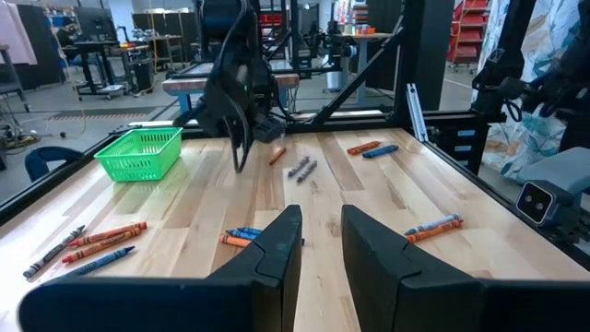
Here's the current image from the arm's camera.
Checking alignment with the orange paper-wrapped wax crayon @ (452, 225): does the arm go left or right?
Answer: Right.
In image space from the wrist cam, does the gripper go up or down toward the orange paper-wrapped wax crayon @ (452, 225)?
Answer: Down.
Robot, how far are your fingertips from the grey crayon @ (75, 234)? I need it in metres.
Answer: 0.423 meters.
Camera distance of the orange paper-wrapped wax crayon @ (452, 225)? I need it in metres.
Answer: 0.388 meters.
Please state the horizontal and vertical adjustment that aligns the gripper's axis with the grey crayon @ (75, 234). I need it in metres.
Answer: 0.307 meters to the left / 0.162 meters down.
